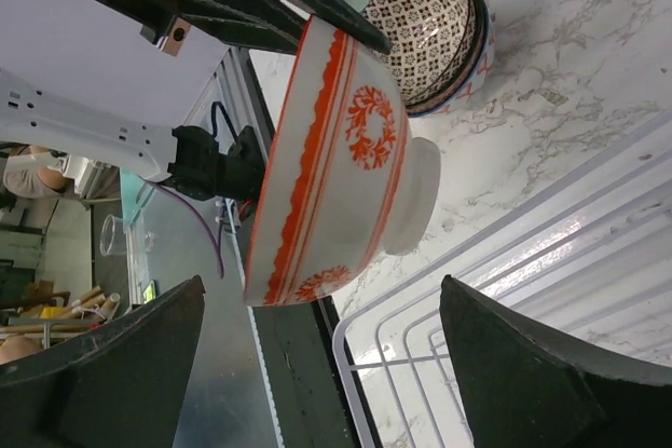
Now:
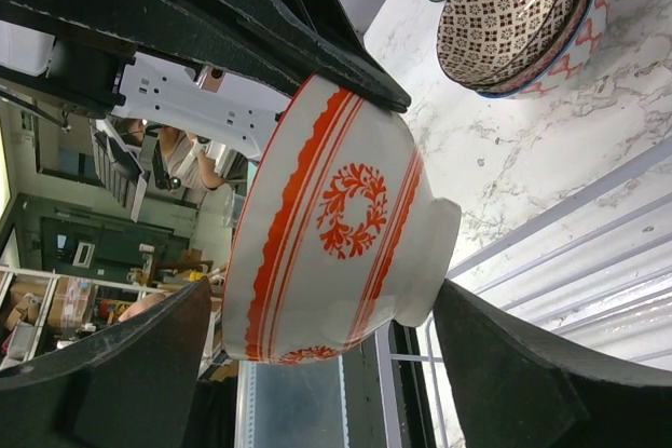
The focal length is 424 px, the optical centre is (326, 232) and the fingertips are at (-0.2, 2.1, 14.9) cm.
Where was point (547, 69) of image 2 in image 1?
[455, 94]
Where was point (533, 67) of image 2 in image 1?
[444, 92]
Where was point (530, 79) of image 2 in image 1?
[441, 102]
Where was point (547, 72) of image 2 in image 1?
[455, 97]
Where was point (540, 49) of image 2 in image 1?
[451, 76]
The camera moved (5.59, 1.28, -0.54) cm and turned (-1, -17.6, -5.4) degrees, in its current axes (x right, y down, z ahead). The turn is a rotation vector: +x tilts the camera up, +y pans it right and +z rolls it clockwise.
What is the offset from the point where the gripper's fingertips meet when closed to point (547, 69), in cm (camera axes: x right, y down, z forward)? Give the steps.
In image 1: (455, 94)
Lens distortion: small
With the camera's turn undone = (455, 94) rotated by (1, 17.6, 5.4) degrees = (635, 84)
Parallax in x = 635 − 547 = 88 px
Pixels from centre = 635 − 326 = 309 px
Depth = (focal length × move right − pixels from centre × move ahead) / parallax = (424 × 5.59 − 309 × (-0.54)) / 88 = (2370.16 − (-166.86)) / 88 = 2537.02 / 88 = 28.8 cm
Right of the camera ≈ 15.2 cm
Down from the camera ≈ -11.2 cm
Offset = (right, down, depth) − fingertips = (15.2, -11.2, 28.8) − (-0.2, 2.1, 14.9) = (15.4, -13.3, 13.9) cm
If I closed now, would that point be between the fingertips? no
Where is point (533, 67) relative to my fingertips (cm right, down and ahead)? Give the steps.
In image 1: (444, 92)
Lens distortion: small
With the camera's turn undone = (444, 92) rotated by (1, 17.6, 5.4) degrees = (620, 81)
Parallax in x = 620 − 533 = 87 px
Pixels from centre = 620 − 326 = 294 px
Depth = (focal length × move right − pixels from centre × move ahead) / parallax = (424 × 5.59 − 294 × (-0.54)) / 87 = (2370.16 − (-158.76)) / 87 = 2528.92 / 87 = 29.1 cm
Right of the camera ≈ 14.4 cm
Down from the camera ≈ -11.4 cm
Offset = (right, down, depth) − fingertips = (14.4, -11.4, 29.1) − (-0.2, 2.1, 14.9) = (14.6, -13.5, 14.2) cm
If I closed now, would that point be between the fingertips? no
